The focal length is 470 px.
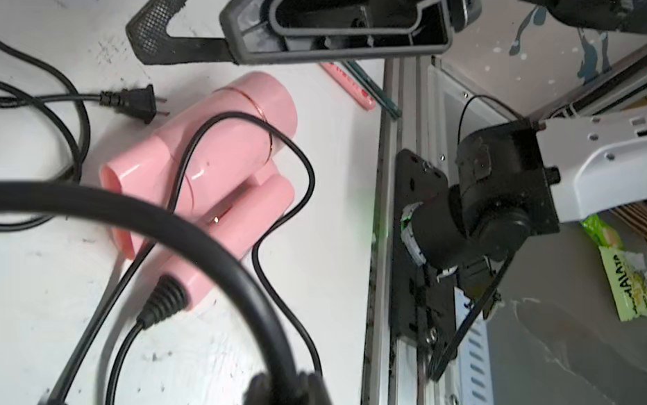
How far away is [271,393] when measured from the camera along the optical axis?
0.298ft

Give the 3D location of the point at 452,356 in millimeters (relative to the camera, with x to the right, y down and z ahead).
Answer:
(110, 121, 445)

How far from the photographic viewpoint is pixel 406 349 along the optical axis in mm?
427

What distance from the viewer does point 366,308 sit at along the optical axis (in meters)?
0.423

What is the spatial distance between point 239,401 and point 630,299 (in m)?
0.598

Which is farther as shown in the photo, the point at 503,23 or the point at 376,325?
the point at 503,23

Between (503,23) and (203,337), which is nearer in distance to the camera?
(203,337)

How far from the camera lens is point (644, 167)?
342mm

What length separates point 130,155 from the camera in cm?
27.4

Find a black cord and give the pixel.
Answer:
(125,218)

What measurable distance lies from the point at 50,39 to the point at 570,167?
1.307 ft

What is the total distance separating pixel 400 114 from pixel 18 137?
407mm

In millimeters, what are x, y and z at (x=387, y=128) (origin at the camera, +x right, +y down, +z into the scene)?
(72, -84, 548)

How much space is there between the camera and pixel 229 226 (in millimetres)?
333

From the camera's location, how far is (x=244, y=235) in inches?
13.36

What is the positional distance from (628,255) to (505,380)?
1.224 feet

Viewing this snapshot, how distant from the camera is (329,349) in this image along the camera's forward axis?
382mm

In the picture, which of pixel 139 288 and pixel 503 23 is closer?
pixel 139 288
